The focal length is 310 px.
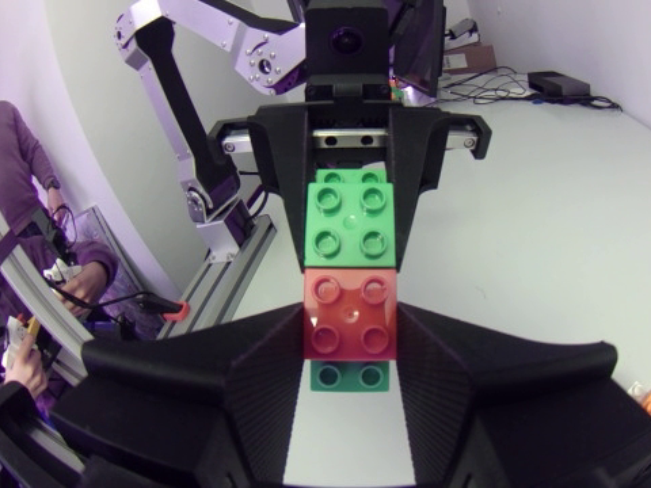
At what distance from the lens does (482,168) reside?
485 millimetres

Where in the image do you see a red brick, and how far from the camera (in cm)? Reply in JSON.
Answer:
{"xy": [354, 315], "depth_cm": 10.5}

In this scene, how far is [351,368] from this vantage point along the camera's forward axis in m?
0.11

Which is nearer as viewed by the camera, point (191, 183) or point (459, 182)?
point (191, 183)

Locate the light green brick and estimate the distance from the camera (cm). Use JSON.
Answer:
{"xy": [354, 216], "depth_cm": 12.0}

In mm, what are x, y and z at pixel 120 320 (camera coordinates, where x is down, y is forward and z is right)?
(107, 346, -283)

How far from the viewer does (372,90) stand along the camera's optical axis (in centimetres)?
16.8

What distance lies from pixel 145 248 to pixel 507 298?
141.6cm

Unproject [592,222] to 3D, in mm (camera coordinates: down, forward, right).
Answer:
(-23, 293, 348)

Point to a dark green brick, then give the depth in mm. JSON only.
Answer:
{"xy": [349, 377], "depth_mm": 109}

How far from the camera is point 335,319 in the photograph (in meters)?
0.11

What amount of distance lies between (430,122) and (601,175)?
0.45m

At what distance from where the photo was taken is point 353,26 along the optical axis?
15.2cm

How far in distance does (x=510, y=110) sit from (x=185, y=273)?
5.019 ft

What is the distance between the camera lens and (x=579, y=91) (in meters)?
0.58

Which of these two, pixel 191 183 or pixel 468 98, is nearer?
pixel 191 183

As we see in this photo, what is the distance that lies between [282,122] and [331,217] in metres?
0.07

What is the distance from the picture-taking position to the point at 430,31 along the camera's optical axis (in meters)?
0.68

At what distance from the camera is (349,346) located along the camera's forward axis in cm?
10.3

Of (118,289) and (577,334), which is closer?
(577,334)
